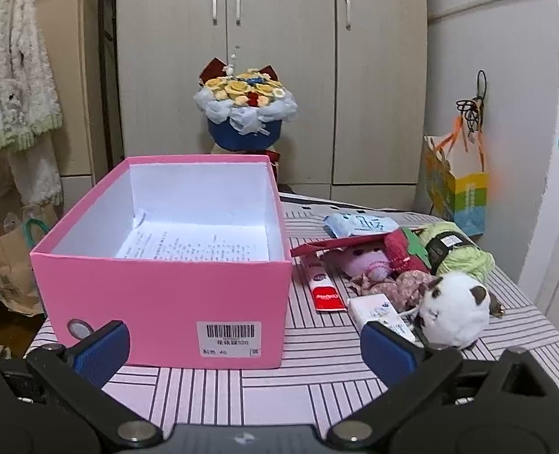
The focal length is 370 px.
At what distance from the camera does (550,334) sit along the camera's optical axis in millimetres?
339

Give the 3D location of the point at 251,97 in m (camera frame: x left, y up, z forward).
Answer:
(0.066, 0.326, 0.882)

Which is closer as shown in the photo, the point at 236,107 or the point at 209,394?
the point at 209,394

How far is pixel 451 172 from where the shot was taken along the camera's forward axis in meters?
0.847

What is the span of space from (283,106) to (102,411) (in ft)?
3.016

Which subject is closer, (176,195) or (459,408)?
(459,408)

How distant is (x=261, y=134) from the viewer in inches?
36.72

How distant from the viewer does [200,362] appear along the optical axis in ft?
0.944

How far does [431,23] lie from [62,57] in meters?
1.346

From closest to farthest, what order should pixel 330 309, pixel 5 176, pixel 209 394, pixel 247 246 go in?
1. pixel 209 394
2. pixel 330 309
3. pixel 247 246
4. pixel 5 176

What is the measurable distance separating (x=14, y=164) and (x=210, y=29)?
2.670ft

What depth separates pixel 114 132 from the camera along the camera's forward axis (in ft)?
3.730

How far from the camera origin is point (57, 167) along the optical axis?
1201 mm

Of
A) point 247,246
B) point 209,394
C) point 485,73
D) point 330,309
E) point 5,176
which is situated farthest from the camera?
point 5,176

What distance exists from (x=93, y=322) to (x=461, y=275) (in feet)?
1.080

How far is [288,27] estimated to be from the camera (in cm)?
104.6

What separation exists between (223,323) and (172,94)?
0.988 metres

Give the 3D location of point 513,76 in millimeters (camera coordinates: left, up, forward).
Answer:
(-595, 376, 725)

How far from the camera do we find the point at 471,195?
0.859 metres

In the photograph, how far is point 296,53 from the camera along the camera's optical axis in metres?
1.084

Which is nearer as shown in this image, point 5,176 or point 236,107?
point 236,107

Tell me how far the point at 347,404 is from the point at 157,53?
3.614ft

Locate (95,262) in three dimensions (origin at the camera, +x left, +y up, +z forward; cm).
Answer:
(13.1, -2.5, 24.0)
